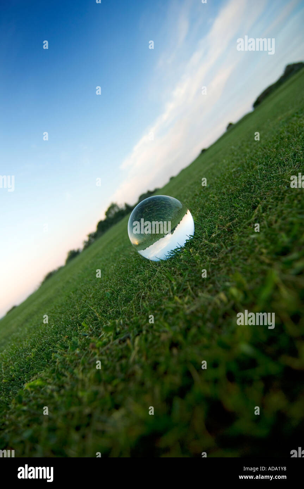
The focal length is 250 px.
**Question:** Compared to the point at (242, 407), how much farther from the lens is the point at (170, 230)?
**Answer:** 3.1 inches

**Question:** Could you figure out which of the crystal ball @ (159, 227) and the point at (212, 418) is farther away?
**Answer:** the crystal ball @ (159, 227)

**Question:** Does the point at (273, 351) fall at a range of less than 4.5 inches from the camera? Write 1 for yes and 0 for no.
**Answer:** 0

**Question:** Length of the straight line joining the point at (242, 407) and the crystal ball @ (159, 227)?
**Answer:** 7.7 inches

